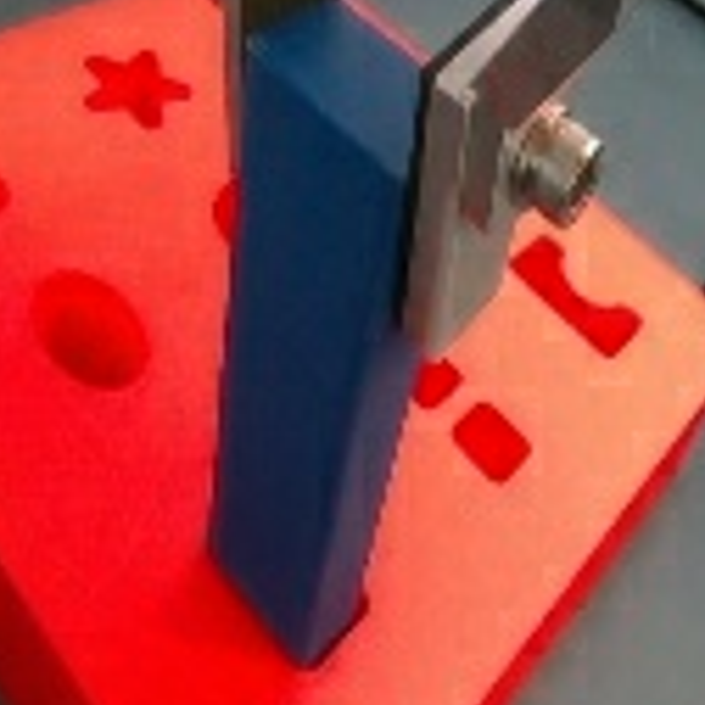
what depth is point [193, 125] at
Report lengths in cm.
=> Approximately 29.4 centimetres
Is there a slim blue bar in view? (yes/no)
=> Yes
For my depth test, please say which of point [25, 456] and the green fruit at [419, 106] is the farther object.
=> Not in view
